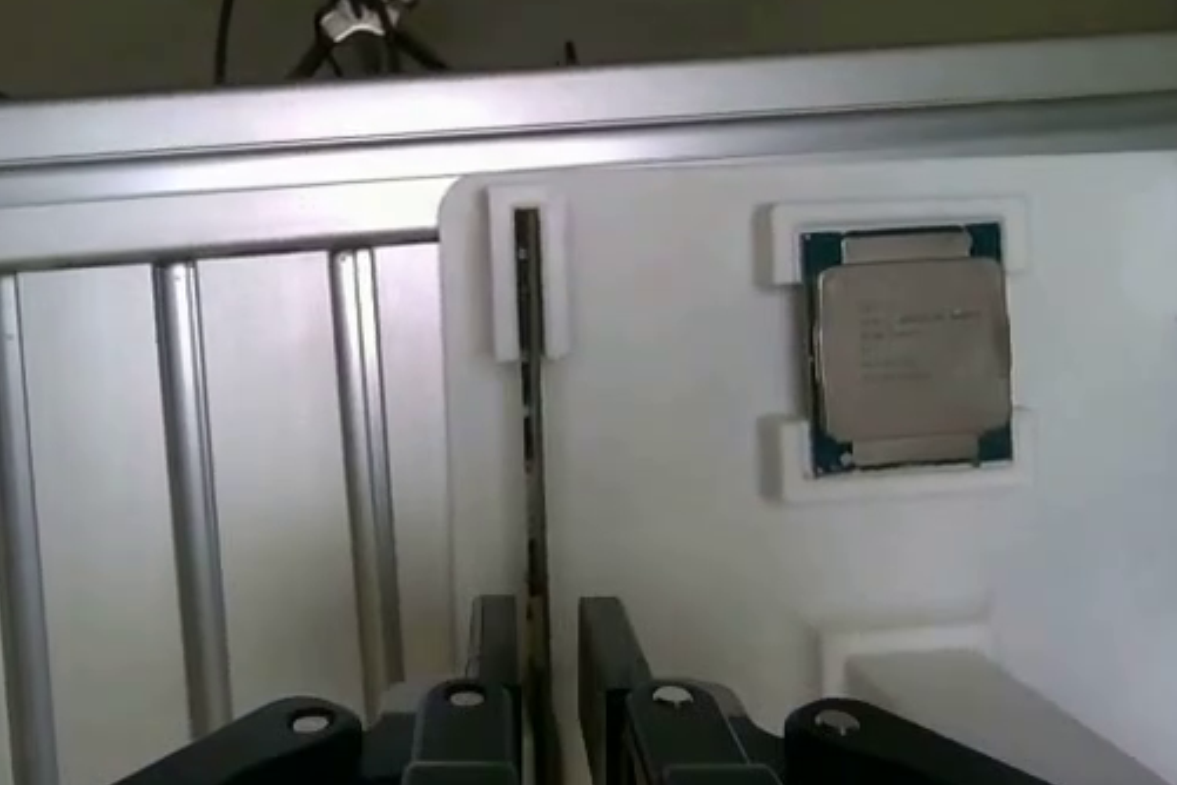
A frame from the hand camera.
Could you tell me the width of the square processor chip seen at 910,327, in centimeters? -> It measures about 4.3 centimeters.
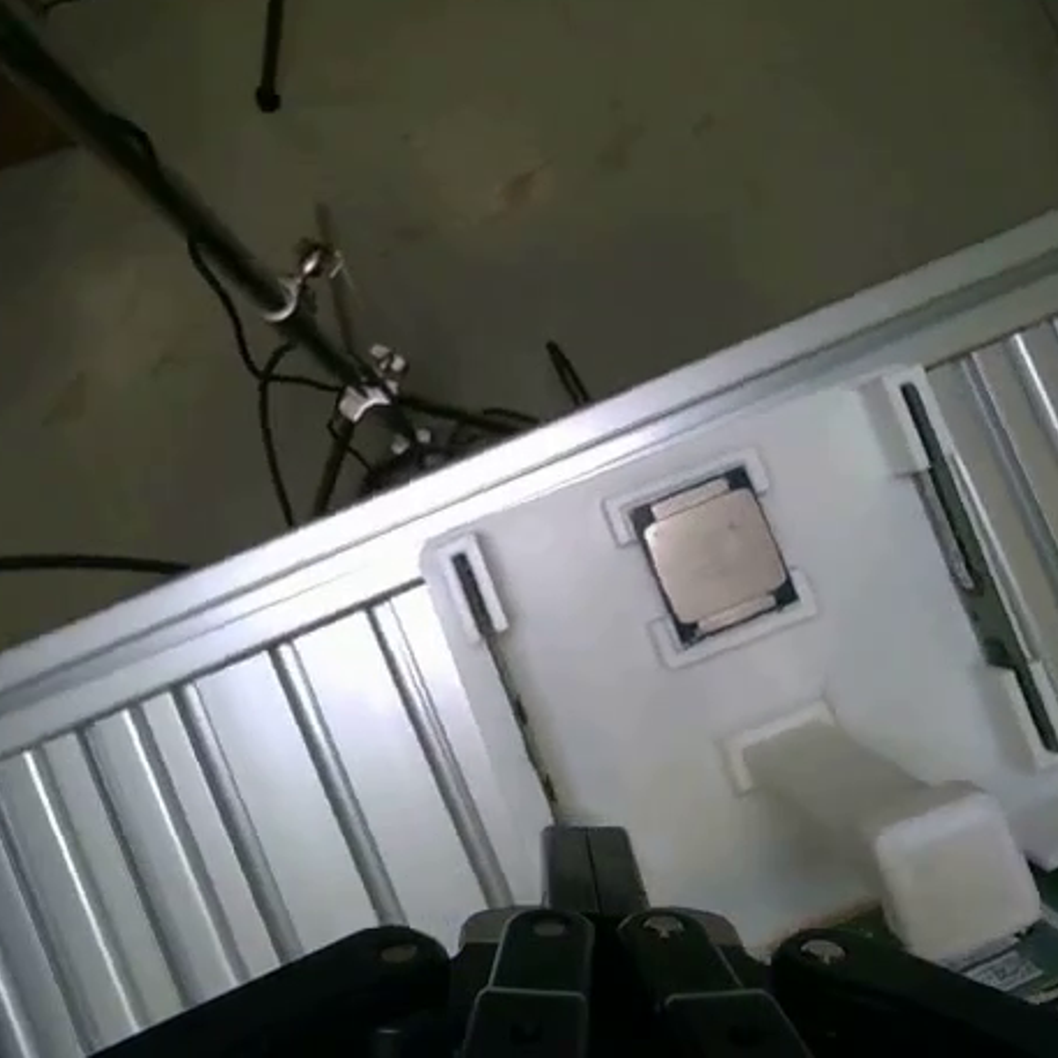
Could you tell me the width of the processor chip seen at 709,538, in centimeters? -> It measures about 4.4 centimeters.
